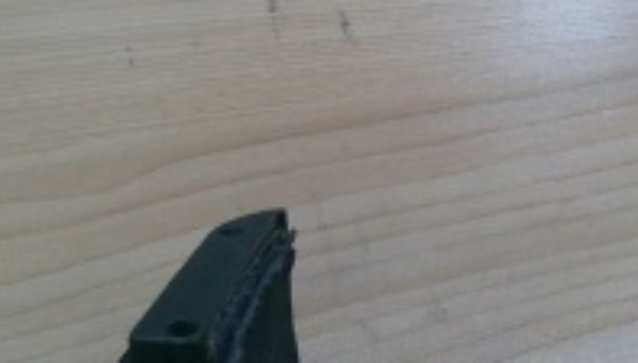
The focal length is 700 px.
In this picture, how far from the camera is the point at column 27, row 115 (inches)? Say it as you would aloud. Answer: Eight inches.
In this picture, how far from the camera is the point at column 79, row 128 (inches)? Say it as you would aloud. Answer: Seven inches.
In this picture, how far from the camera is the point at column 516, row 335 (inches)? Say it as you would aloud. Answer: Six inches.
In this picture, how far from the camera is the point at column 199, row 290 (inches)? Say it as you would aloud. Answer: Three inches.
In this picture, how far from the camera is the point at column 497, row 85 (inches)? Say it as you would aloud. Answer: Eight inches.
